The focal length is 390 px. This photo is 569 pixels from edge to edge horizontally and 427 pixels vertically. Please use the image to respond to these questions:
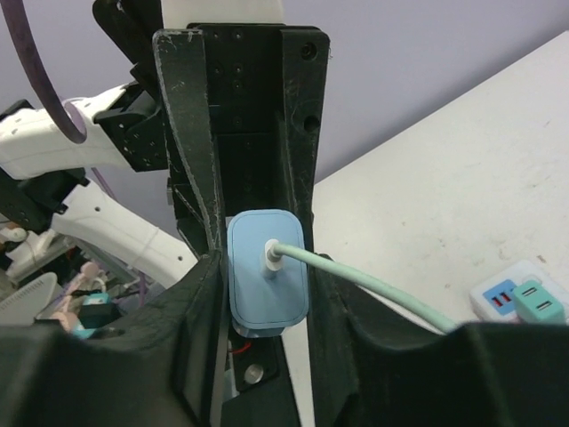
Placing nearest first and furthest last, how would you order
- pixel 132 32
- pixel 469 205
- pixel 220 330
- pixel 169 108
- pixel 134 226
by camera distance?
pixel 220 330, pixel 169 108, pixel 132 32, pixel 134 226, pixel 469 205

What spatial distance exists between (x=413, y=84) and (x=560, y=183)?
1.126 feet

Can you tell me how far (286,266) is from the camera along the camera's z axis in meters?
0.14

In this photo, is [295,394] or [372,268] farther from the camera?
[372,268]

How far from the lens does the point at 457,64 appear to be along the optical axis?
0.76m

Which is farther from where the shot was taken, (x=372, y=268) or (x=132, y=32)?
(x=372, y=268)

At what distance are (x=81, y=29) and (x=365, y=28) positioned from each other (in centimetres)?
47.1

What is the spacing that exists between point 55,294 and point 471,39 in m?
1.19

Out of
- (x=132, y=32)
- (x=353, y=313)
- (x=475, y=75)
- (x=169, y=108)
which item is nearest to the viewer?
(x=353, y=313)

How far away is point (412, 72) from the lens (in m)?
0.75

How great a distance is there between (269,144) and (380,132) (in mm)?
653

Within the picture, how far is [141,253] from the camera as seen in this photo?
1.640 ft

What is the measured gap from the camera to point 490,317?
414mm

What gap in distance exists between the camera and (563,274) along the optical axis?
435mm

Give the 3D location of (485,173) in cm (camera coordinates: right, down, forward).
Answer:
(30.8, -6.0, 59.4)

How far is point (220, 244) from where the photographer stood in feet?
0.52

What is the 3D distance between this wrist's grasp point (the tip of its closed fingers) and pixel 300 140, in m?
0.06

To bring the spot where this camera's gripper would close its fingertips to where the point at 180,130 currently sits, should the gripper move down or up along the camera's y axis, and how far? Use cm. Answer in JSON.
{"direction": "up", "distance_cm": 5.4}

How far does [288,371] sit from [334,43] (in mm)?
549

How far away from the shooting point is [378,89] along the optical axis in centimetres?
75.0

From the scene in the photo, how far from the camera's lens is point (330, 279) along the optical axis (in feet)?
0.36

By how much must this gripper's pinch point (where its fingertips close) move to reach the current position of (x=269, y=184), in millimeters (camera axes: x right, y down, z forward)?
(-2, -34, 60)

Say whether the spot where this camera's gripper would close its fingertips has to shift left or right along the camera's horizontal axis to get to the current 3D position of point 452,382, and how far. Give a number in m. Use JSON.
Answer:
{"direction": "right", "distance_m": 0.021}

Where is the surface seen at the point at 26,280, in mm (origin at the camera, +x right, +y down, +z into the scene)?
(-911, 237, 1330)

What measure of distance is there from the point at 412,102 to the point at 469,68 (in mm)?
126

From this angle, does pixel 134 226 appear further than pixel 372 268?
No

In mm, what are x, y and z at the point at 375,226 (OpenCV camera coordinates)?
(149, 21, 638)
